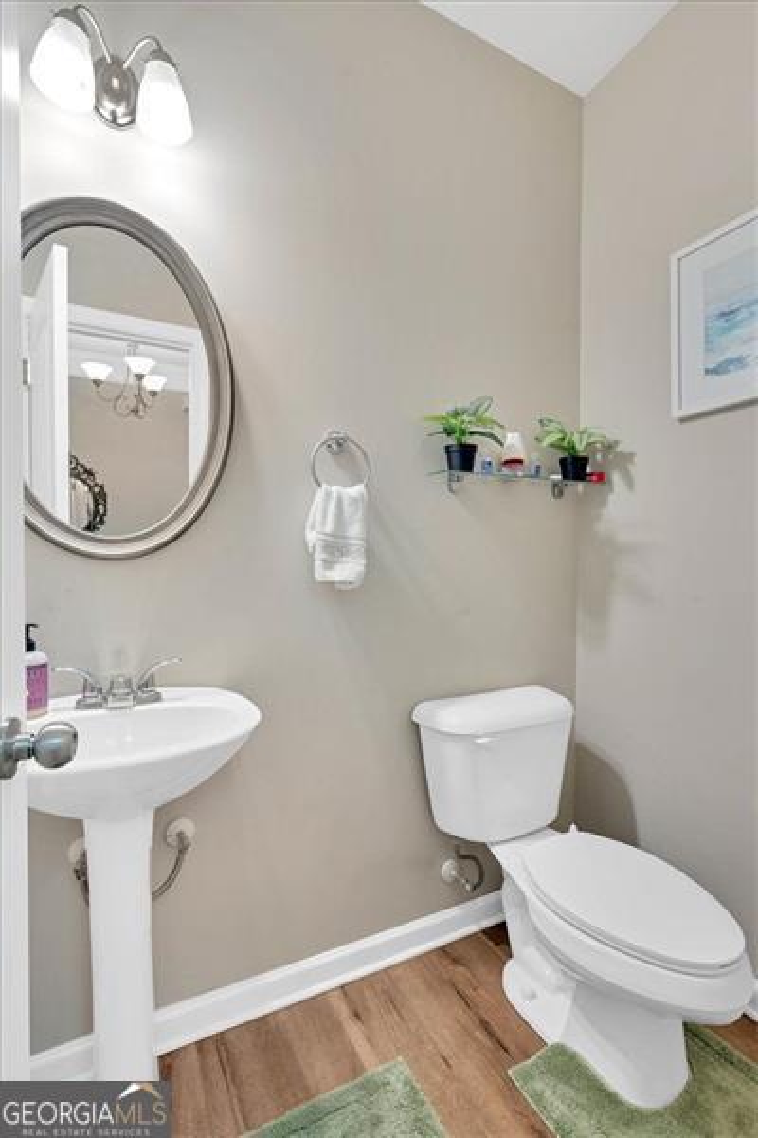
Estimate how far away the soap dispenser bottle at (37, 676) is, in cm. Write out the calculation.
Endpoints: (36, 623), (36, 718)
Real span ≈ 17.9 cm
Span in pixels = 718 − 623 = 95 px
Focal length ≈ 530 px
Depth = focal length × real span / span in pixels = 530 × 17.9 / 95 = 99.9 cm
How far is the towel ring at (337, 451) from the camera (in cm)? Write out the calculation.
Endpoints: (310, 459), (369, 458)
Real span ≈ 15.6 cm
Span in pixels = √((369 − 310)² + (459 − 458)²) = 59 px
Depth = focal length × real span / span in pixels = 530 × 15.6 / 59 = 140.1 cm
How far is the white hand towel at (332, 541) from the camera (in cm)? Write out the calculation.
Endpoints: (337, 484), (335, 586)
Real span ≈ 25.3 cm
Span in pixels = √((337 − 335)² + (586 − 484)²) = 102 px
Depth = focal length × real span / span in pixels = 530 × 25.3 / 102 = 131.5 cm
